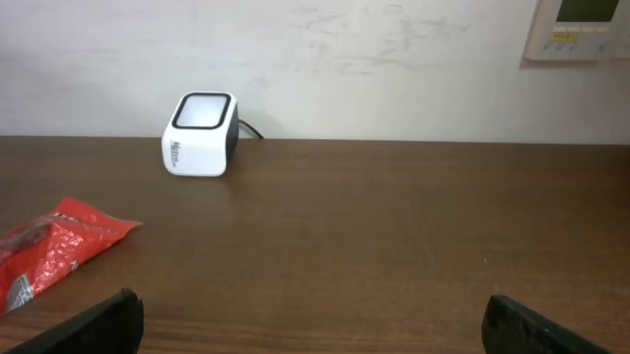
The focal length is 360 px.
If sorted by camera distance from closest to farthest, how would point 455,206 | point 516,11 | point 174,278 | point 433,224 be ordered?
point 174,278 < point 433,224 < point 455,206 < point 516,11

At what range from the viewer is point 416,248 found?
0.376m

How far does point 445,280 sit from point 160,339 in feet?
0.834

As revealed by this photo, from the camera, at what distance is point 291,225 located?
1.347 ft

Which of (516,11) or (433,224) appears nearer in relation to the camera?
(433,224)

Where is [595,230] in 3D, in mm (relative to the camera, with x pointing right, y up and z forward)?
(325, -62, 410)

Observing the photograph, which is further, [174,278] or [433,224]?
[433,224]

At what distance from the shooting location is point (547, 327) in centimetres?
7.3

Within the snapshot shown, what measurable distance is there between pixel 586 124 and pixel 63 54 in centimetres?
89.4

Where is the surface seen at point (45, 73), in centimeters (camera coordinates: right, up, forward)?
(-45.2, 17.3, 58.8)

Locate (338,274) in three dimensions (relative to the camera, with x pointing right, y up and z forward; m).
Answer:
(0.022, -0.094, 0.341)

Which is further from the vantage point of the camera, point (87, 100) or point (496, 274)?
point (87, 100)

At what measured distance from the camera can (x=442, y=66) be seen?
57.6 centimetres

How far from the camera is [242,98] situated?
60.4cm

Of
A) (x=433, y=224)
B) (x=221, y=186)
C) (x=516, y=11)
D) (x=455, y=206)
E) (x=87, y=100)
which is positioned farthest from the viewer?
(x=87, y=100)

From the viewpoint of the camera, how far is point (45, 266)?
1.029 feet

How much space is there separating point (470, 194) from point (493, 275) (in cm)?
15.7

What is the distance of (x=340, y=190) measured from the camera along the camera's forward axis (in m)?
0.480

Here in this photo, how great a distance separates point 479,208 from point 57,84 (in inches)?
27.15

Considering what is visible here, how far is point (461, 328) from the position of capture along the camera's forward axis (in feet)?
0.948

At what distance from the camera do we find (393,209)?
442 millimetres

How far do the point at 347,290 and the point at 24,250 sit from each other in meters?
0.293

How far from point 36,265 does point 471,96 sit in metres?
0.625
